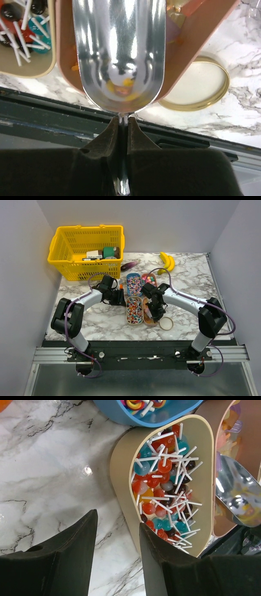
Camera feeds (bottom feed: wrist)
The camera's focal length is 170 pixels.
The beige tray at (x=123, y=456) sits 6.0 cm from the gripper's fingertips.
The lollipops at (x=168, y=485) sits 8.0 cm from the gripper's fingertips.
